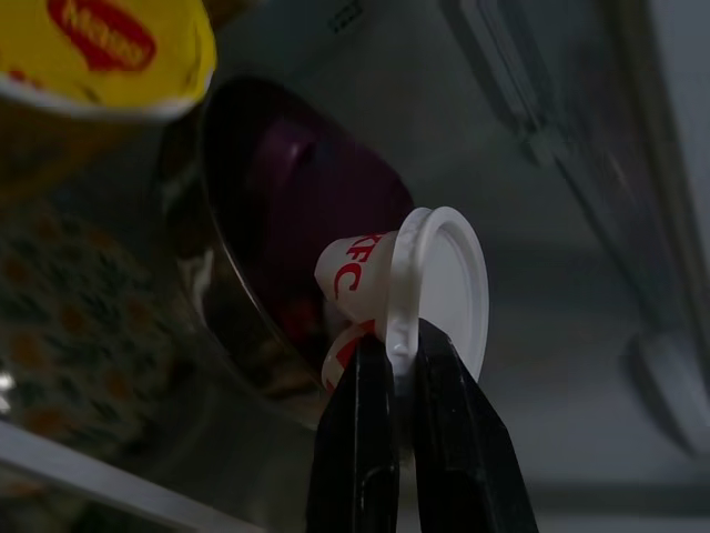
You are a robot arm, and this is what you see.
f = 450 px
Report the depth value at pixel <386, 436>. In millimeters, please.
roughly 69 mm
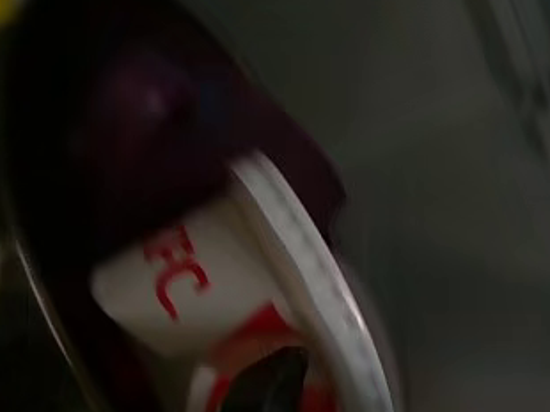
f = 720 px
Report the depth value at pixel <282, 354>. In millimeters, please.
roughly 106 mm
